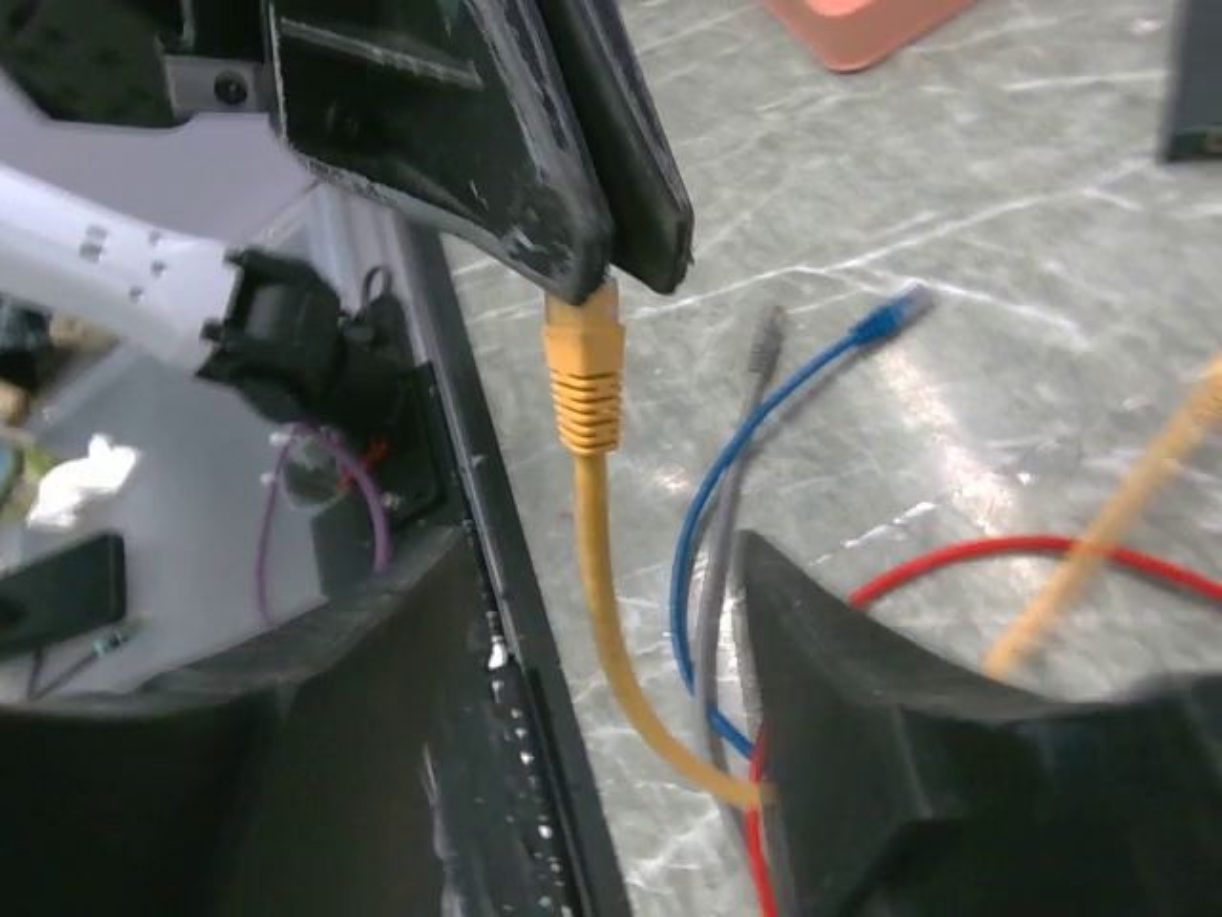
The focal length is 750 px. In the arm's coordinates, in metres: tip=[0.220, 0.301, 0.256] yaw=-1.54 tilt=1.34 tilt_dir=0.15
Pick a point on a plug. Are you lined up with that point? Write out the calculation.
Plug: at (587, 373)
Spot straight below the gripper: (598, 547)
Offset right in the picture ≈ 0.016 m
Offset up in the picture ≈ 0.019 m
Picture right, in the arm's axes = (cos(yaw), sin(yaw)) = (cos(-1.54), sin(-1.54)) = (0.031, -1.000)
Picture up, in the arm's axes = (-sin(yaw), cos(yaw)) = (1.000, 0.031)
Move = offset right · picture right + offset up · picture up = 0.016 · (0.031, -1.000) + 0.019 · (1.000, 0.031) = (0.019, -0.015) m
Target = tip + move = (0.220, 0.301) + (0.019, -0.015) = (0.239, 0.286) m
Length of the move = √(0.019² + (-0.015)²) = 0.024 m
Lined up (within 0.02 m)? 0.024 ≥ 0.02, so no
